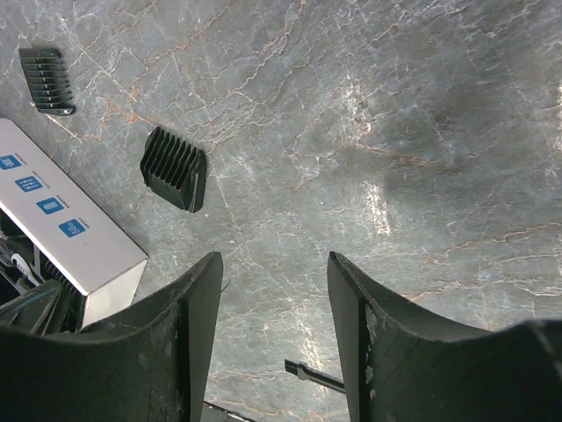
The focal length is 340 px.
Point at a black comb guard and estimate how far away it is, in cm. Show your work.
Location: (172, 164)
Edge pixels: (145, 153), (204, 187)
Apparent size = sqrt((204 - 145)^2 + (187 - 153)^2) = 68 px
Physical size ≈ 4.8 cm
Depth = focal length * physical size / apparent size = 340 * 4.8 / 68 = 24.0 cm
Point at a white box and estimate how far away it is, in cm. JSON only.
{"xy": [51, 210], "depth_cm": 29.2}
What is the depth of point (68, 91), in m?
0.269
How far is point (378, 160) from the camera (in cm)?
16.8
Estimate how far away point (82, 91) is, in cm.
26.2
